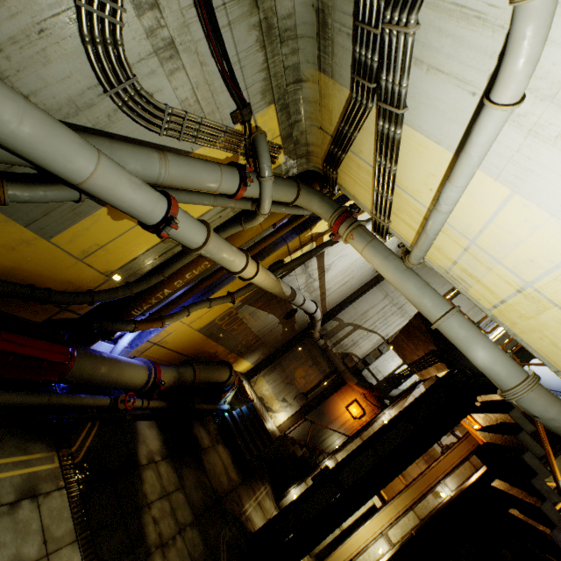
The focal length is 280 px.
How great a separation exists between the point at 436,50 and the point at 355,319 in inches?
601

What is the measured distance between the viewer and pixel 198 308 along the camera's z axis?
309 inches

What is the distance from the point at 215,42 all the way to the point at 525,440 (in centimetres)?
980

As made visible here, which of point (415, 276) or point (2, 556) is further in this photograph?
point (415, 276)

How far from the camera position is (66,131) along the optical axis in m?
2.79

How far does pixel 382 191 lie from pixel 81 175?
14.5 ft

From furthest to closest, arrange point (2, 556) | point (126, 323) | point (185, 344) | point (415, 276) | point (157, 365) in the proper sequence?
point (185, 344) > point (157, 365) > point (126, 323) > point (415, 276) > point (2, 556)

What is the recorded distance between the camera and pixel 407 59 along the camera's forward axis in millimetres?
3119

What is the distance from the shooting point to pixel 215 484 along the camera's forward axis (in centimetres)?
847

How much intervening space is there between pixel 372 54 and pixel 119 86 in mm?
3201

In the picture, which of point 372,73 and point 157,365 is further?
point 157,365

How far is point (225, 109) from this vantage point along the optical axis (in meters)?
4.65

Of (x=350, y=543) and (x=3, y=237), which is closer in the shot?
(x=3, y=237)

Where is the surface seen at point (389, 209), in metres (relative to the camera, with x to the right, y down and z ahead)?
(1.96, -1.29, 5.05)

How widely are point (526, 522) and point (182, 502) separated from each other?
795 centimetres

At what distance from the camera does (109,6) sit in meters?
3.03

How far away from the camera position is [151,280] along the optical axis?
619 centimetres

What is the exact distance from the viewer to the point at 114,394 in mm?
6914

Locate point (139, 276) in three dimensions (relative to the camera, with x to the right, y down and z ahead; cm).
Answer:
(-313, -9, 624)

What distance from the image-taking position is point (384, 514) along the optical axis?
1106 cm

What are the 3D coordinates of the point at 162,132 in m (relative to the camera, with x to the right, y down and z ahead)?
(-1.79, -2.24, 4.25)

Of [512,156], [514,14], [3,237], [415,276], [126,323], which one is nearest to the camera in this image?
[514,14]

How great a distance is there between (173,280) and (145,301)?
0.80 m
